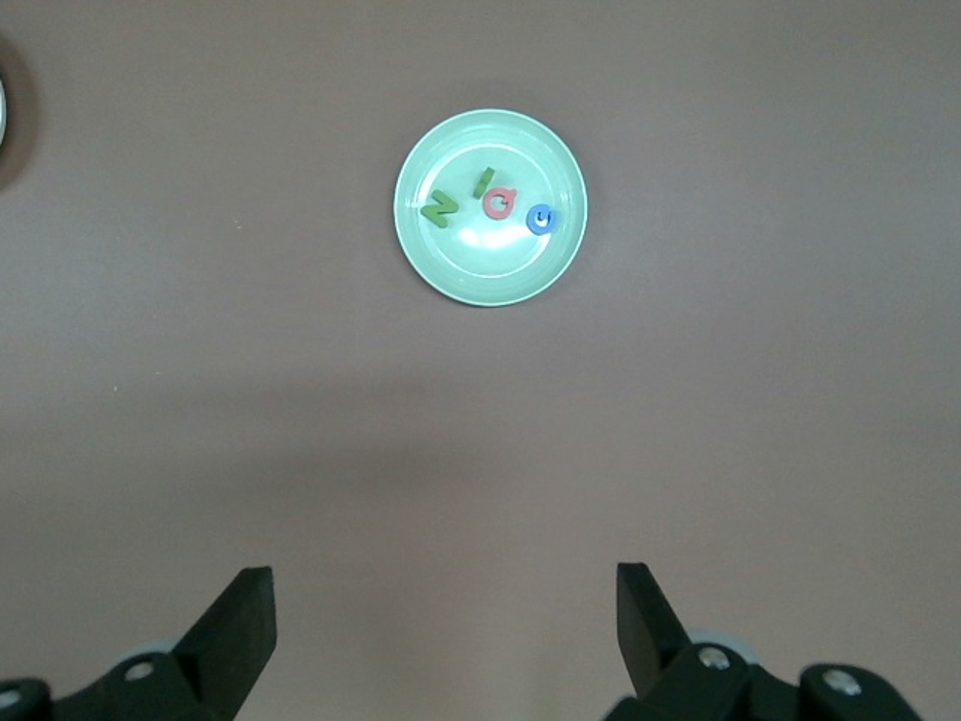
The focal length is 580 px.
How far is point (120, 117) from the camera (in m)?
0.60
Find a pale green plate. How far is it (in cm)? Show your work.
Location: (491, 256)
Endpoints: (491, 110), (491, 305)
Apparent size = 305 - 110 = 195 px
Real size ≈ 19.9 cm
Distance from the camera = focal length · real size / apparent size = 580 · 19.9 / 195 = 59.2 cm
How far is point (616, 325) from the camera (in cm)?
63.3
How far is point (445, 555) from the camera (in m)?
0.66
